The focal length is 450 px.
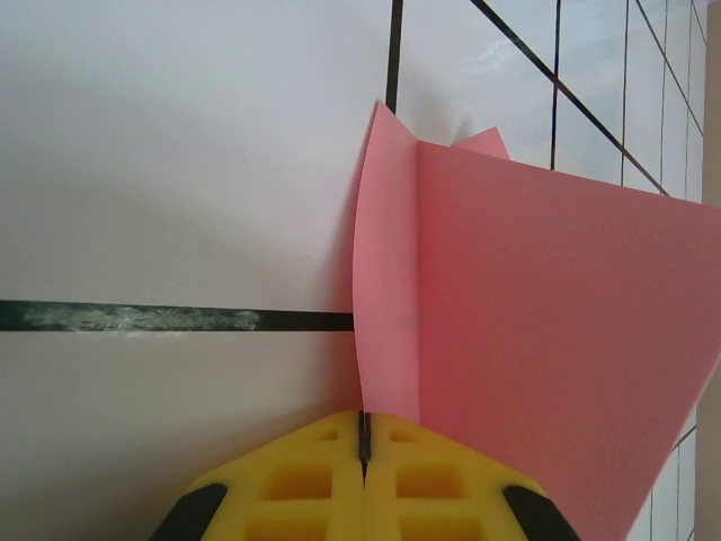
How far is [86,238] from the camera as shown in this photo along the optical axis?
63 millimetres

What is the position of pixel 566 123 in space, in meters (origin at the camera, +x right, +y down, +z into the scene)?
(0.090, -0.065, 0.191)

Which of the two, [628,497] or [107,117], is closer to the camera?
[107,117]

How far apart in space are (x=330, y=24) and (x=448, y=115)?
0.151 feet

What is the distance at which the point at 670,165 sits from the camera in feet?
1.157

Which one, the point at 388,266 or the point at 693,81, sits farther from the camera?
the point at 693,81

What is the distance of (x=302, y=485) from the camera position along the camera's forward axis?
73mm

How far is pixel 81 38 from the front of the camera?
6.2 cm

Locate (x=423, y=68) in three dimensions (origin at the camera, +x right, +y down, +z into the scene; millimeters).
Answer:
(17, -54, 118)

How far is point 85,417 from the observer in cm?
6.3

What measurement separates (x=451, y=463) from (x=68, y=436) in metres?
0.056

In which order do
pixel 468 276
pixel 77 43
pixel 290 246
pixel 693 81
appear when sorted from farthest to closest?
pixel 693 81 > pixel 468 276 > pixel 290 246 > pixel 77 43

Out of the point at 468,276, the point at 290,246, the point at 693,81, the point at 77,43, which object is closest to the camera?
the point at 77,43

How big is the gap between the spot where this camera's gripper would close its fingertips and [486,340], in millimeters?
38

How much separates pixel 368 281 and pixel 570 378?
5.2cm

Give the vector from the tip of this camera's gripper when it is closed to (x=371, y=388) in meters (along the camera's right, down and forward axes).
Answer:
(0.001, -0.008, 0.007)

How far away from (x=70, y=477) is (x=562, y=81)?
210mm

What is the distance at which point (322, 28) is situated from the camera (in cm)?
9.3

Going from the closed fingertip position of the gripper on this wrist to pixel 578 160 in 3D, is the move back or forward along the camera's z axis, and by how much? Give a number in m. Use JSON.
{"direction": "forward", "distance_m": 0.108}

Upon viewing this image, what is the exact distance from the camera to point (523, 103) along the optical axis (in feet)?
0.527

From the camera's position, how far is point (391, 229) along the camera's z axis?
0.352 feet

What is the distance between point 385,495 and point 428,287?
0.197 feet

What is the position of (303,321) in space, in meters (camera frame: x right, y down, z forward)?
(-0.011, 0.010, 0.091)

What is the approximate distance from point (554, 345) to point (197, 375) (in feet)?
0.259

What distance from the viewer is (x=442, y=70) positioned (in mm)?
124

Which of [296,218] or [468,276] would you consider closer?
[296,218]

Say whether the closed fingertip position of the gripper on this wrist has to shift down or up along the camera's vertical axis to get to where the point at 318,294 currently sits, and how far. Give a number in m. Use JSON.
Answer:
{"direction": "up", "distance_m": 0.030}
